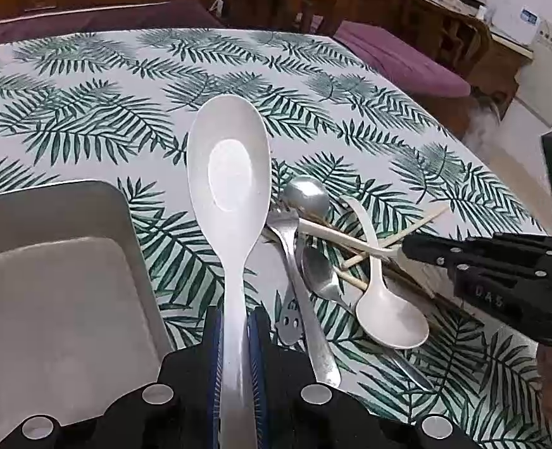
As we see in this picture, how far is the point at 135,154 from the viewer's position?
0.352m

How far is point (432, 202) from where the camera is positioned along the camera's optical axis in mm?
414

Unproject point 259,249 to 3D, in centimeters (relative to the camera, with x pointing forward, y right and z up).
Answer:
(30.4, -1.3, -2.0)

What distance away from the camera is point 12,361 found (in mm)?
185

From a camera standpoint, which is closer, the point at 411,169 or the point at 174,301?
the point at 174,301

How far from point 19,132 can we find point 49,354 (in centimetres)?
26.0

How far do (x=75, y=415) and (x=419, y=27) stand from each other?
1.647m

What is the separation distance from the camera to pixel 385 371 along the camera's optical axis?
253 millimetres

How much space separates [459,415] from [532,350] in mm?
125

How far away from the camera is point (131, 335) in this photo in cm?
22.5

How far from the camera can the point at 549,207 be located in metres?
1.525

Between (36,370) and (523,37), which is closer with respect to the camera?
(36,370)

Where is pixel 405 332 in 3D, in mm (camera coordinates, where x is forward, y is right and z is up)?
(266, 96, -78)

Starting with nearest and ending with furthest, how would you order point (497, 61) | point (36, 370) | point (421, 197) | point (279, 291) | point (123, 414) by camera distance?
point (123, 414) → point (36, 370) → point (279, 291) → point (421, 197) → point (497, 61)

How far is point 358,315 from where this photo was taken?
27.5 centimetres

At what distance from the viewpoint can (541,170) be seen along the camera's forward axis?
1.549m

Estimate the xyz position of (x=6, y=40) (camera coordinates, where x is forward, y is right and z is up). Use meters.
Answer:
(0.743, -0.681, 0.481)

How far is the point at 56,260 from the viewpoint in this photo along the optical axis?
245mm

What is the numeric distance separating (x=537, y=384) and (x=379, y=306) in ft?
0.582

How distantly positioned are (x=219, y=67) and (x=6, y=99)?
30.3 centimetres

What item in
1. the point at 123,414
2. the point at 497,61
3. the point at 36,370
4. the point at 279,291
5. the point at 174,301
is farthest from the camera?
the point at 497,61

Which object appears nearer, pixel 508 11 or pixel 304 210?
pixel 304 210

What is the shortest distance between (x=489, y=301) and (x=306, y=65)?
0.527m
